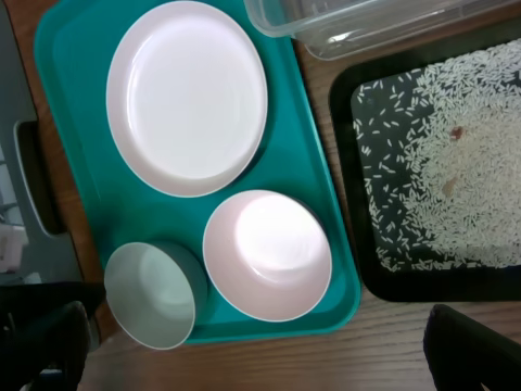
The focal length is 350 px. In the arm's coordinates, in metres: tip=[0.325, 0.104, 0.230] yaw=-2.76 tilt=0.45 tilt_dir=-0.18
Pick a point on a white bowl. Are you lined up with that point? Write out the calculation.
White bowl: pixel (266, 250)
Where the gripper would land: (358, 187)
Gap right in the image ≈ -0.084 m
Gap up in the image ≈ -0.070 m
Image right, in the arm's axes = (cos(yaw), sin(yaw)) = (cos(-2.76), sin(-2.76)) = (-0.928, -0.372)
Image up, in the arm's axes = (-sin(yaw), cos(yaw)) = (0.372, -0.928)
Move = gap right · image right + gap up · image up = -0.084 · (-0.928, -0.372) + (-0.070) · (0.372, -0.928) = (0.052, 0.096) m
New position = tip + move = (0.325, 0.104) + (0.052, 0.096) = (0.377, 0.200) m
Distance to move = √(0.052² + 0.096²) = 0.109 m
Lined up (within 0.02 m)? 0.109 ≥ 0.02, so no
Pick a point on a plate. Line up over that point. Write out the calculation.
Plate: pixel (187, 90)
Where the gripper would land: (358, 187)
Gap right in the image ≈ -0.172 m
Gap up in the image ≈ 0.087 m
Image right, in the arm's axes = (cos(yaw), sin(yaw)) = (cos(-2.76), sin(-2.76)) = (-0.928, -0.372)
Image up, in the arm's axes = (-sin(yaw), cos(yaw)) = (0.372, -0.928)
Move = gap right · image right + gap up · image up = -0.172 · (-0.928, -0.372) + 0.087 · (0.372, -0.928) = (0.192, -0.017) m
New position = tip + move = (0.325, 0.104) + (0.192, -0.017) = (0.517, 0.087) m
Distance to move = √(0.192² + (-0.017)²) = 0.193 m
Lined up before the move (within 0.02 m)? 0.193 ≥ 0.02, so no
